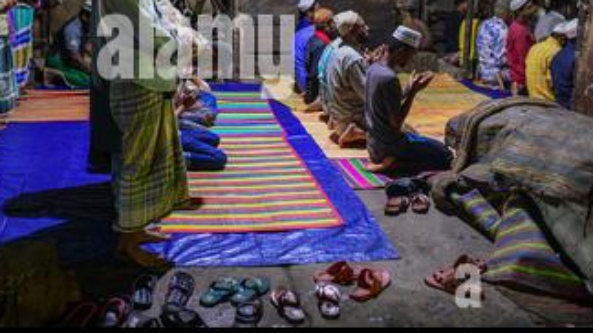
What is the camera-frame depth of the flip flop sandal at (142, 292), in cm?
402.9
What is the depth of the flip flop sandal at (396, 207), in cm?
539.8
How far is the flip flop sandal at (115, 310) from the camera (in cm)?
378.2
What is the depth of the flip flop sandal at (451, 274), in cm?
422.7
